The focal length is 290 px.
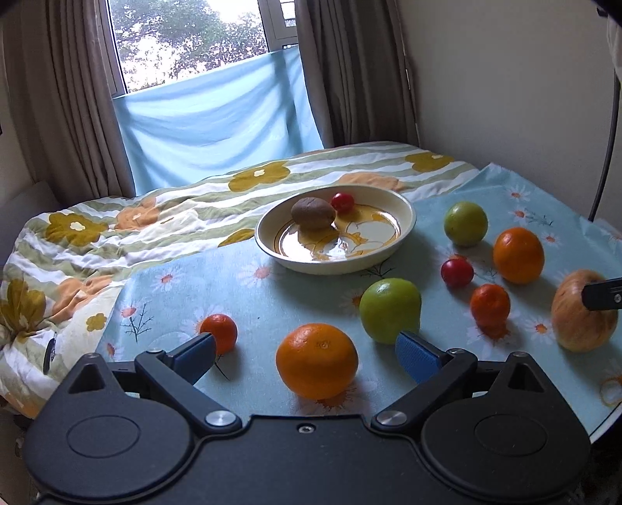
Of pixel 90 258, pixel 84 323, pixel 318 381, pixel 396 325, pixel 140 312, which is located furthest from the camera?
pixel 90 258

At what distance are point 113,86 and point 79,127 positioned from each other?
0.317 metres

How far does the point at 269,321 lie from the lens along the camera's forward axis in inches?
11.04

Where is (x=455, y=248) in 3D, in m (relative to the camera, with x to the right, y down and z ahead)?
(0.180, -0.026, 0.316)

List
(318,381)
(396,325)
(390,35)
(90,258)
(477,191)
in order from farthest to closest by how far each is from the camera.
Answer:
(390,35) > (90,258) > (477,191) > (396,325) > (318,381)

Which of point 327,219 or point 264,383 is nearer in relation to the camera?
point 264,383

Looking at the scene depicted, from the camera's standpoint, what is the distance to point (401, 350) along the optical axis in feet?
0.430

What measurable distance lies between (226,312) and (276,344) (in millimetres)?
79

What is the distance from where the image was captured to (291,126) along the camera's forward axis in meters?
1.536

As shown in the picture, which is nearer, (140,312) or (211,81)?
(140,312)

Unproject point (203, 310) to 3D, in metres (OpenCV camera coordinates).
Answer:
(-0.114, 0.046, 0.309)

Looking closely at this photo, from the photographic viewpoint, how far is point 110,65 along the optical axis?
104.4cm

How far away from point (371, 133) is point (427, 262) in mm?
1400

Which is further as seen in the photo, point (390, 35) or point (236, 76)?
point (236, 76)

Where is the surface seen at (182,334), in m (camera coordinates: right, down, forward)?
(-0.132, 0.069, 0.285)

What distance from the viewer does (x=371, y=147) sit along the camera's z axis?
130.6 cm

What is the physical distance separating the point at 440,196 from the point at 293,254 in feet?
0.868

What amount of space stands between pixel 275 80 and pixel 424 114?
0.833 meters

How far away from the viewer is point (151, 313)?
31.9cm

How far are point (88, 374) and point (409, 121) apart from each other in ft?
5.540

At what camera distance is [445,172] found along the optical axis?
2.913 feet

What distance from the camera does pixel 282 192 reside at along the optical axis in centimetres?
101.2

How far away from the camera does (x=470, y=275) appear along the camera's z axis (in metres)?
0.256
